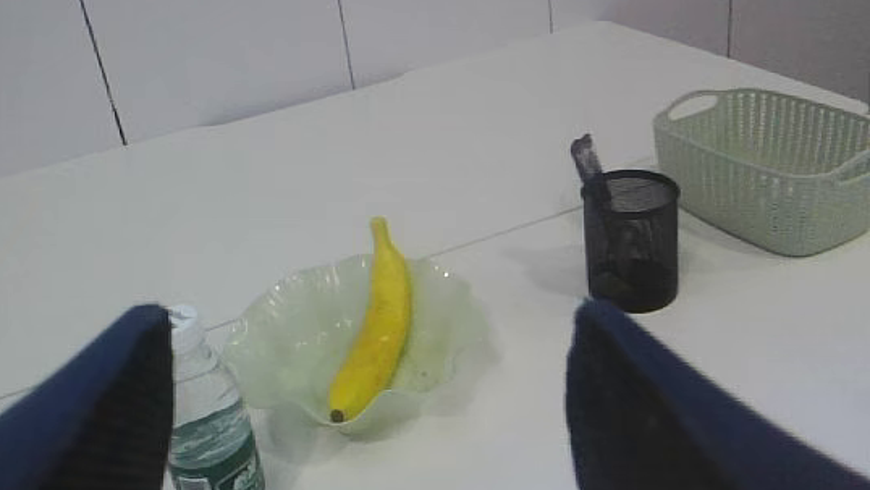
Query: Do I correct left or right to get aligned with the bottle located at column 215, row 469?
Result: Left.
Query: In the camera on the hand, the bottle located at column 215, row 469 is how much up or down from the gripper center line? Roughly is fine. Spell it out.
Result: Down: twelve inches.
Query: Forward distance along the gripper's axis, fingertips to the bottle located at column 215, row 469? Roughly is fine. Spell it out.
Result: Twelve inches.
